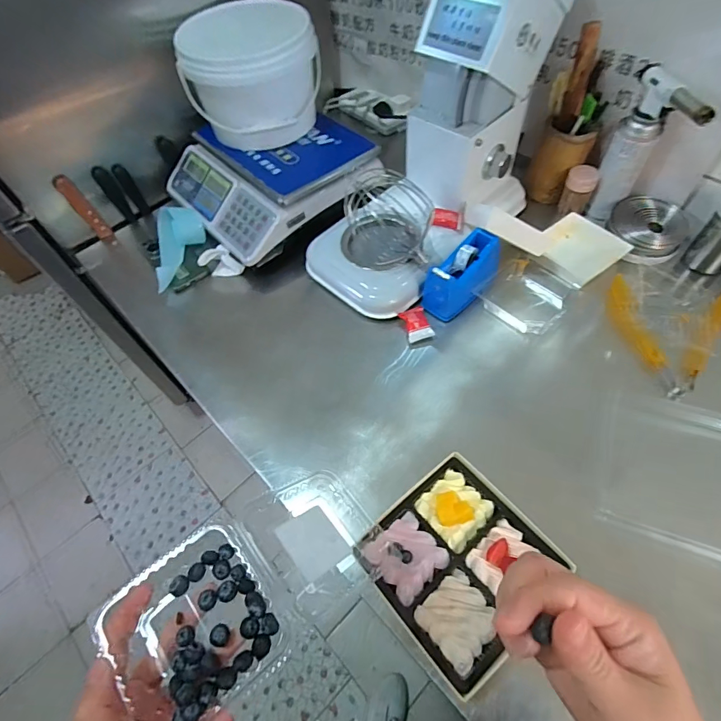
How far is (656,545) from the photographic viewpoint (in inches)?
18.68

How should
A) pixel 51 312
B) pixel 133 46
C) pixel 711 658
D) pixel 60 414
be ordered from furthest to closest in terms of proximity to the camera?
pixel 51 312, pixel 60 414, pixel 133 46, pixel 711 658

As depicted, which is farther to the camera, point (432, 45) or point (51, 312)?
point (51, 312)

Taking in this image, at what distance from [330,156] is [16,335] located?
5.615 feet

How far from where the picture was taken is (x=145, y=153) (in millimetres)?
830

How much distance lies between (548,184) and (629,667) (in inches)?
30.59

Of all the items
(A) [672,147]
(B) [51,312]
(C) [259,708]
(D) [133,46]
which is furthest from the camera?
(B) [51,312]

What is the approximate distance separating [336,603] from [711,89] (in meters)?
1.310

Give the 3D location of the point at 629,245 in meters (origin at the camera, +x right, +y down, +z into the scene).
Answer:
(0.445, -0.191, 0.680)

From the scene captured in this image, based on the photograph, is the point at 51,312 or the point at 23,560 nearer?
the point at 23,560

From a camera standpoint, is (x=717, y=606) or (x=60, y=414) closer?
(x=717, y=606)

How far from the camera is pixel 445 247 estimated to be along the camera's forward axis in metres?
0.709

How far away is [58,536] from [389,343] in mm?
1274

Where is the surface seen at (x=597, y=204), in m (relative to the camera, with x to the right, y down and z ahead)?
(0.428, -0.282, 0.743)

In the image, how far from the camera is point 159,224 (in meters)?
0.789

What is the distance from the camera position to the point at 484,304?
2.182 ft

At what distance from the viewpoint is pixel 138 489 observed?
1.341 m

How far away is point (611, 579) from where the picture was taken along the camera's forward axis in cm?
49.2

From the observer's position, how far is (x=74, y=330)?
67.95 inches

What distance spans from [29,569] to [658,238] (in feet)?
5.819

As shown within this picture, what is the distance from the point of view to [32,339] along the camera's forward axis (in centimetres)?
171.0

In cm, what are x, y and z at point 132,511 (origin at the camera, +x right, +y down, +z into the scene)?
(-72.7, 48.2, 131.2)

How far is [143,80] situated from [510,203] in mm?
720
